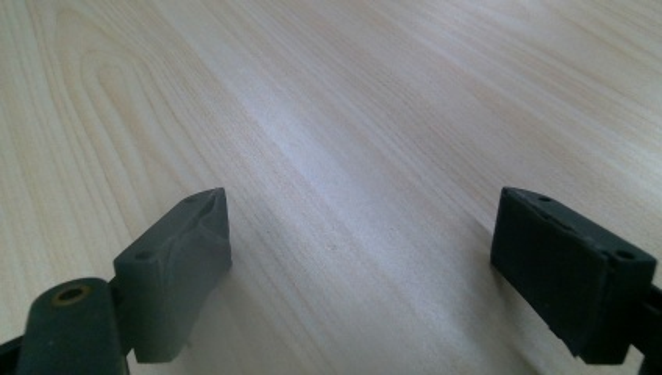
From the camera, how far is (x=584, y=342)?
63 mm

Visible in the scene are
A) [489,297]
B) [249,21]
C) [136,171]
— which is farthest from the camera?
[249,21]

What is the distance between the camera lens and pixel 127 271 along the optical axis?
0.197ft

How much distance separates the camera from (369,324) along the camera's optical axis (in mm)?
95

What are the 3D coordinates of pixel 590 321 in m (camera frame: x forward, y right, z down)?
(0.062, 0.048, 0.025)

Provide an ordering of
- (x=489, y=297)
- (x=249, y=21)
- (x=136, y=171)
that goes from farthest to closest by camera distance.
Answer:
1. (x=249, y=21)
2. (x=136, y=171)
3. (x=489, y=297)

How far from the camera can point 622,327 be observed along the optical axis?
0.06 m

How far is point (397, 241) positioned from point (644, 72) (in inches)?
5.13

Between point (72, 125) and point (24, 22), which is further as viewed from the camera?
point (24, 22)

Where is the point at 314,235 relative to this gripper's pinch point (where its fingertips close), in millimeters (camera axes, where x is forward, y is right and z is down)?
(-5, -14, 9)

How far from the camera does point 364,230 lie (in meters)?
0.11

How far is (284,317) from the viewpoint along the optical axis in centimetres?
9.6

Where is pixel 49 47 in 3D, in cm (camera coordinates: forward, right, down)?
(15.2, -12.6, -6.3)

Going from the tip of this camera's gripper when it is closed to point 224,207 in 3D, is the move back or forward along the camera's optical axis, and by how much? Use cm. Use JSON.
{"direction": "back", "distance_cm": 2.4}

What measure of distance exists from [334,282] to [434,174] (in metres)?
0.05

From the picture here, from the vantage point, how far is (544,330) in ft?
0.31

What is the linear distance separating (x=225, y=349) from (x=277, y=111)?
84mm

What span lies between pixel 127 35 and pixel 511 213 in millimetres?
173

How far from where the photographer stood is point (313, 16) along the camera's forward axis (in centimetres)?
16.0

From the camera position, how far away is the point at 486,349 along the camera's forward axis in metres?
0.09

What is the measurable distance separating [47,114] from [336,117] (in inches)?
4.49

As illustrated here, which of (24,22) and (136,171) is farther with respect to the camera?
(24,22)

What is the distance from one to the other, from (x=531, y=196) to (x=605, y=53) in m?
0.11

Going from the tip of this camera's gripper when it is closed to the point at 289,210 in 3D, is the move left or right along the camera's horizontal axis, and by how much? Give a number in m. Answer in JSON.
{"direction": "left", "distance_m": 0.022}

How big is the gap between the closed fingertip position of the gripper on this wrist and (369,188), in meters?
0.008

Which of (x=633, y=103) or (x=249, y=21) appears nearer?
(x=633, y=103)

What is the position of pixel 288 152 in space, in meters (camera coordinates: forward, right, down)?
(0.123, -0.015, -0.013)
